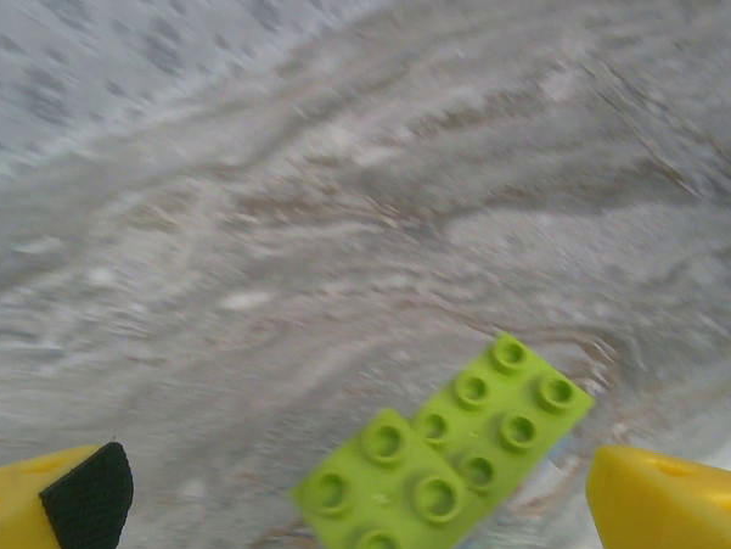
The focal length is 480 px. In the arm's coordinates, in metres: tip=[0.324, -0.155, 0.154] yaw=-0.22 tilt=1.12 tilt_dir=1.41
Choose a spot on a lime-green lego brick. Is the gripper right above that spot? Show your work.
Lime-green lego brick: at (383, 502)
Where the gripper would land: (362, 493)
Offset right in the picture ~ 0.006 m
Offset up in the picture ~ -0.002 m
Picture right, in the arm's axes = (cos(yaw), sin(yaw)) = (cos(-0.22), sin(-0.22)) = (0.976, -0.218)
Picture up, in the arm's axes = (-sin(yaw), cos(yaw)) = (0.218, 0.976)
Move = offset right * picture right + offset up * picture up = 0.006 * (0.976, -0.218) + (-0.002) * (0.218, 0.976) = (0.005, -0.003) m
New position = tip + move = (0.324, -0.155) + (0.005, -0.003) = (0.329, -0.158) m
Distance to move = sqrt(0.005**2 + (-0.003)**2) = 0.006 m
Lined up (within 0.02 m)? 0.006 < 0.02, so yes
